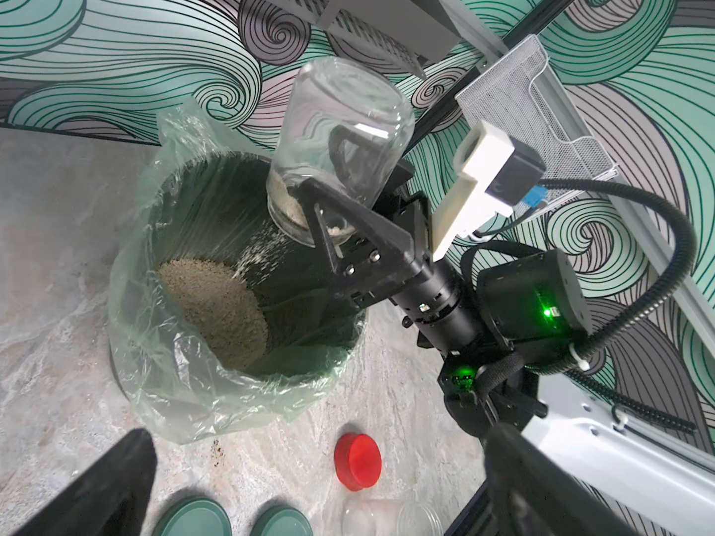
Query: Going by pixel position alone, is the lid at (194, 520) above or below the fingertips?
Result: In the photo, the lid at (194, 520) is below the fingertips.
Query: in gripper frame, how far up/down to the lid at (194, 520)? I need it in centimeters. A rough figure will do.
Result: Move the gripper 32 cm down.
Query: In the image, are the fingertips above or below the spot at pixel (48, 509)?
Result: In the image, the fingertips are above the spot at pixel (48, 509).
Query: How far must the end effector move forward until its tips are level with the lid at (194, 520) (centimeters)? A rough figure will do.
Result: It's 14 cm.
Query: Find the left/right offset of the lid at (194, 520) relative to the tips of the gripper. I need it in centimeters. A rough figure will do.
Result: Roughly 14 cm left for the lid at (194, 520).
